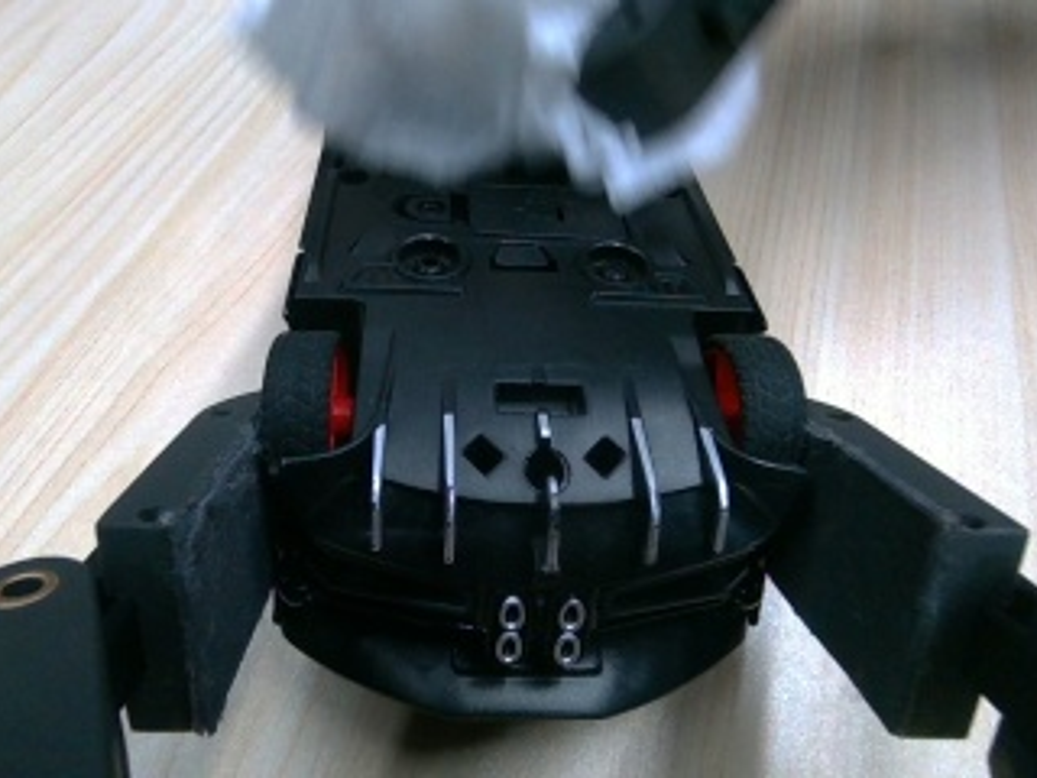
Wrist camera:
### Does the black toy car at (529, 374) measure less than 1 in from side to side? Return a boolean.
false

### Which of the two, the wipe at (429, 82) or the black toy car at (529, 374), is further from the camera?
the wipe

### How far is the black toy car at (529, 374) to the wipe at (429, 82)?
5.5 cm

